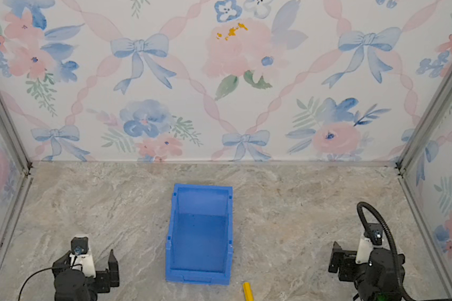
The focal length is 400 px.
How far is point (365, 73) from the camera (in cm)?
102.4
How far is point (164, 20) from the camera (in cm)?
92.8
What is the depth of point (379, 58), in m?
0.991
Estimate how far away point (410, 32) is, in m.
0.935
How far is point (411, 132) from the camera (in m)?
1.167
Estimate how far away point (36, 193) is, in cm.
115.6
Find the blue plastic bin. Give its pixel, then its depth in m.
(201, 234), 1.072 m
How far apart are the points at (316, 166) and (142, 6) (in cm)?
68.1
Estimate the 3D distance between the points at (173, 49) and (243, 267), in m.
0.570
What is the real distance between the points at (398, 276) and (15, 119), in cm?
103.4
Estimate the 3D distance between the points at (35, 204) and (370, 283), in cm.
88.5
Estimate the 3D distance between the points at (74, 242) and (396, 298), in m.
0.629
